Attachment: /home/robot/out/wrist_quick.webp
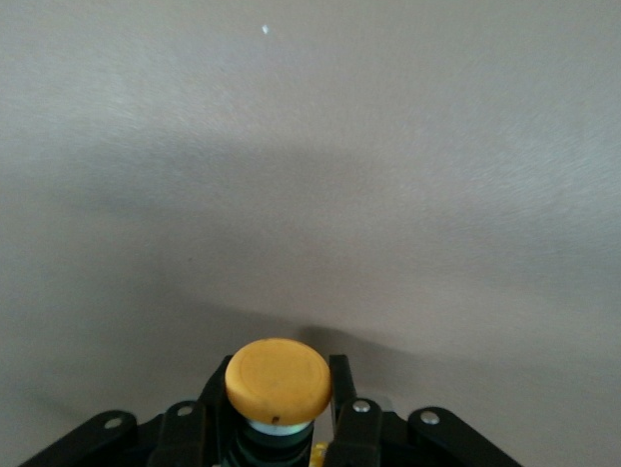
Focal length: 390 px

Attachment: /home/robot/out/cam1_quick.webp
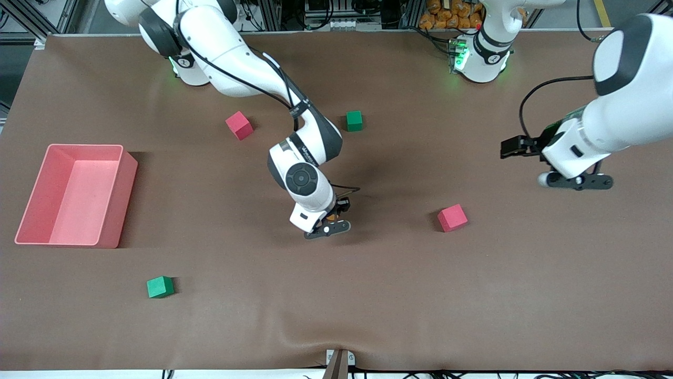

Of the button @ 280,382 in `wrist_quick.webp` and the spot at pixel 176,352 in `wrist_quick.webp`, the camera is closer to the button @ 280,382 in `wrist_quick.webp`.
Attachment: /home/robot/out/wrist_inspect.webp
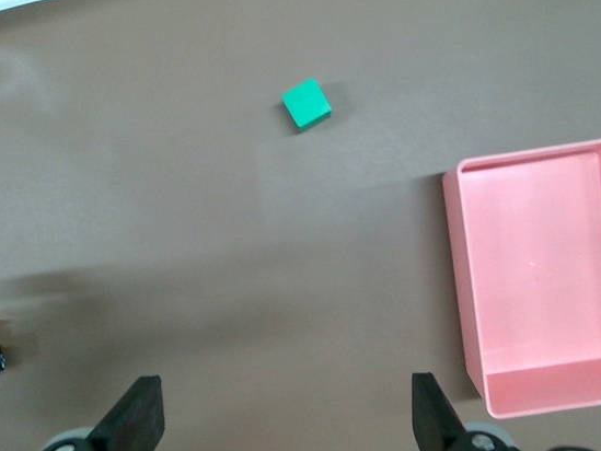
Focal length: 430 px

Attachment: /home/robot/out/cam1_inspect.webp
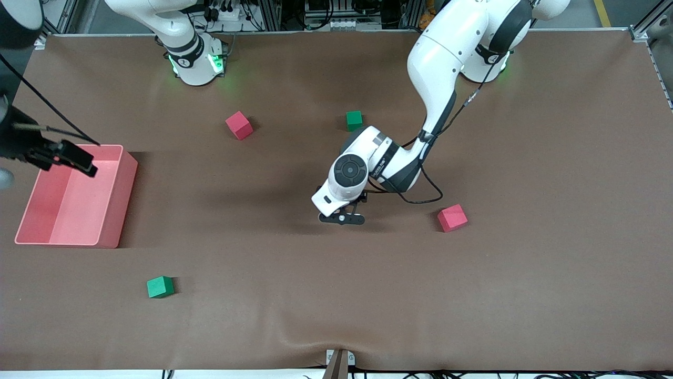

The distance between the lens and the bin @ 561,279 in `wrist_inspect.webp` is 59.3 cm.
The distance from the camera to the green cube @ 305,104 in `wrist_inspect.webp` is 55.2 cm.
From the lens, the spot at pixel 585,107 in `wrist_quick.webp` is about 14.8 cm away.
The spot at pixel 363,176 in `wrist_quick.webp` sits 16.0 cm from the camera.
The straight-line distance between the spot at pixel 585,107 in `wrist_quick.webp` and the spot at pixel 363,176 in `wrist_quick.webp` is 8.9 cm.
